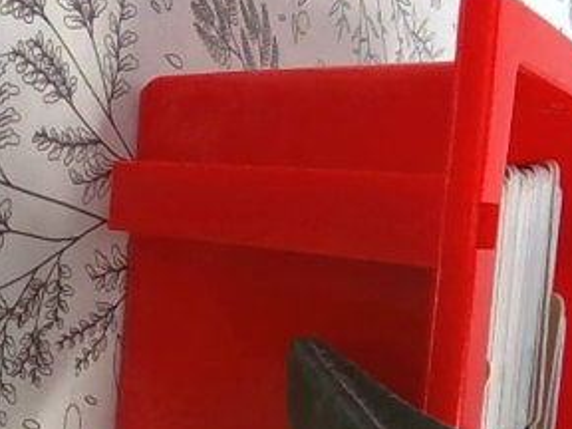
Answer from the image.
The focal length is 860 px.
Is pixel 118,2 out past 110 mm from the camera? yes
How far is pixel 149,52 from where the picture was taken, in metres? 0.183
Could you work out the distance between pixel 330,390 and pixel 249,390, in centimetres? 4.3
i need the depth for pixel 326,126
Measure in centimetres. 15.3
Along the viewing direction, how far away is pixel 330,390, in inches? 4.8
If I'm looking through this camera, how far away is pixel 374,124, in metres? 0.148
